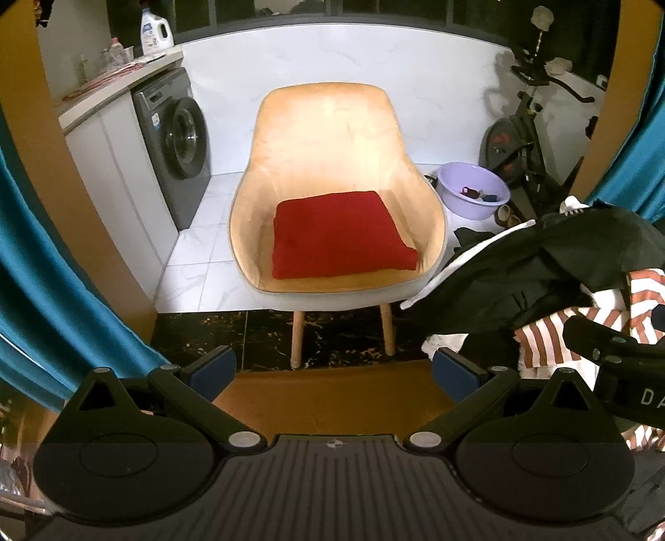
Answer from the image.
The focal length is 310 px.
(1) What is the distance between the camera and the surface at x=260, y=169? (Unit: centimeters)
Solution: About 79 centimeters from the camera.
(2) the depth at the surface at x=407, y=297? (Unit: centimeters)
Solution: Roughly 73 centimeters.
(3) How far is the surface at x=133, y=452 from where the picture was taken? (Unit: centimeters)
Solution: Close to 5 centimeters.
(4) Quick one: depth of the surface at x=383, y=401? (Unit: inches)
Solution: About 35 inches from the camera.
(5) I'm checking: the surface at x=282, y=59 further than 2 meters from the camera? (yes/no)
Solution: no
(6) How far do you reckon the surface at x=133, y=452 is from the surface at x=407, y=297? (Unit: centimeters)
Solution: That's roughly 71 centimeters.
